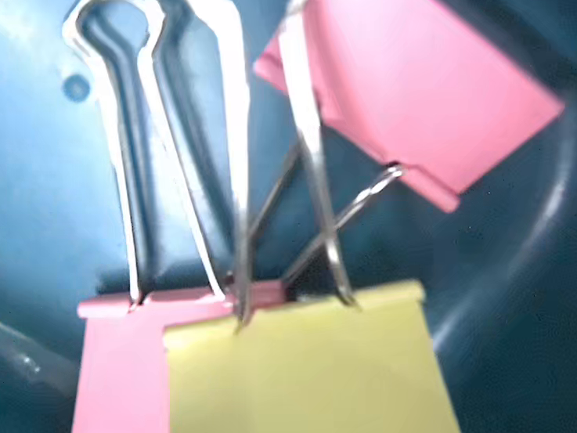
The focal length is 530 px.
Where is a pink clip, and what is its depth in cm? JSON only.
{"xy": [423, 92], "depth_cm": 11.2}
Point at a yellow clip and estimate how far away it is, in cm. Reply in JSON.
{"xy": [267, 419], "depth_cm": 9.8}
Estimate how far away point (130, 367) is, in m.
0.12
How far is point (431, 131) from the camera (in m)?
0.12
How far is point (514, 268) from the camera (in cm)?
13.5
